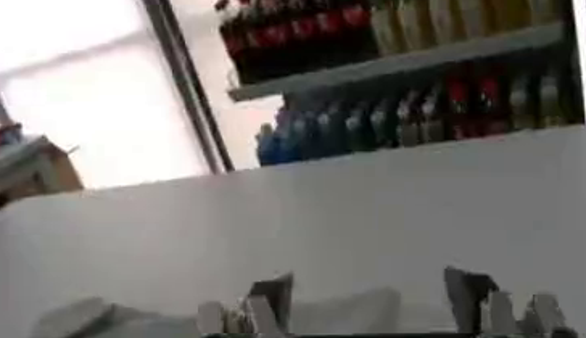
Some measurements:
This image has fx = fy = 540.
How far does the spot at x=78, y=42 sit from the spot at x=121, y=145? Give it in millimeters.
approx. 521 mm
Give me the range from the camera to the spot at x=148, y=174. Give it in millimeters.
approx. 2805 mm
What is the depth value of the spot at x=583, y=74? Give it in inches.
approx. 40.6 in
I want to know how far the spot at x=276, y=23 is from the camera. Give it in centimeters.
approx. 140.1 cm
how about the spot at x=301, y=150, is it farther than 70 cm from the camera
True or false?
true
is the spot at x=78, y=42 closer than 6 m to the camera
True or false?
true
